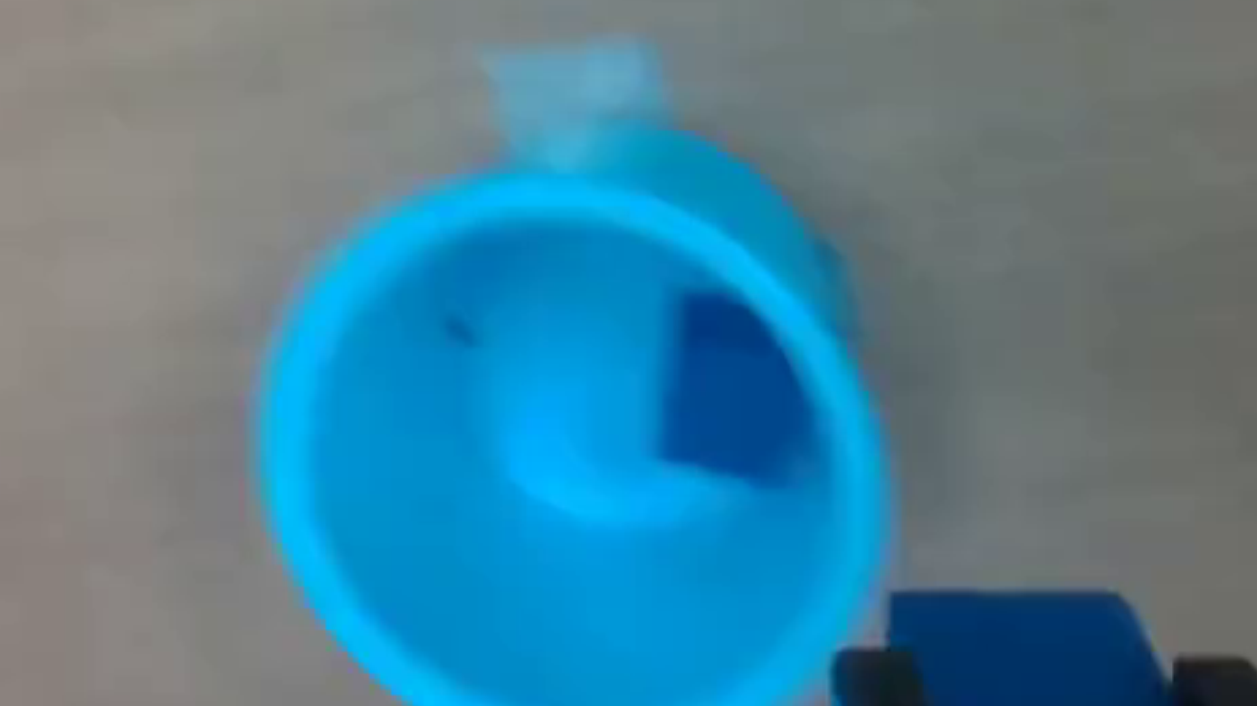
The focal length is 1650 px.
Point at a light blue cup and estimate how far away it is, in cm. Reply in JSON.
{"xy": [587, 596], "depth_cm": 31.3}
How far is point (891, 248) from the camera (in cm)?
32.5
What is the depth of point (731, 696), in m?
0.27
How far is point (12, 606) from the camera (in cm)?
36.5
